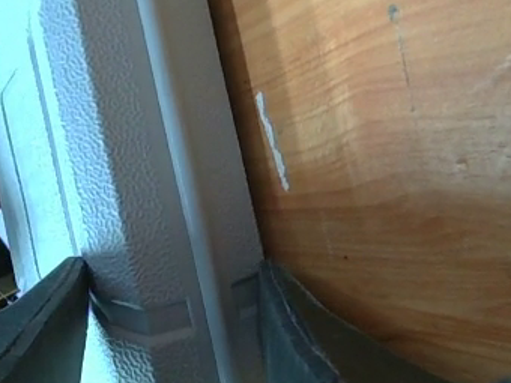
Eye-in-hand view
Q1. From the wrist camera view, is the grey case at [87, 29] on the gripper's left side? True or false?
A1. true

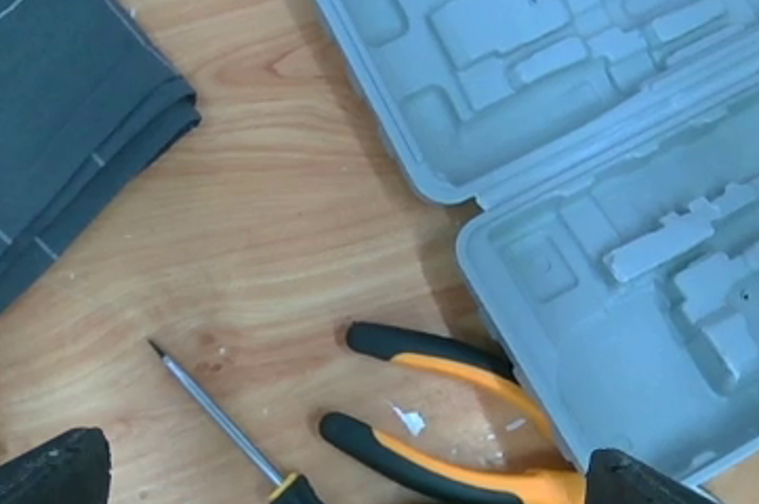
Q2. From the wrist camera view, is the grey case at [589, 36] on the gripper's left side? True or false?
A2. false

